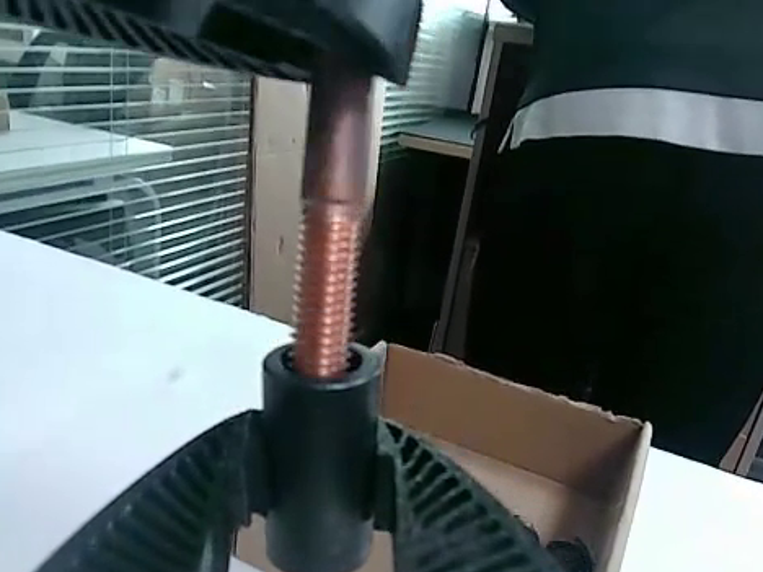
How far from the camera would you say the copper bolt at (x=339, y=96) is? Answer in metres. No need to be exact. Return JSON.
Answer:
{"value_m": 0.12}
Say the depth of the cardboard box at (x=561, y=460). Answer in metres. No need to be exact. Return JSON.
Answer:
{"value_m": 0.40}
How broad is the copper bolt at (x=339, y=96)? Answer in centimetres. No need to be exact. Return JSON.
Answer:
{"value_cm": 1}
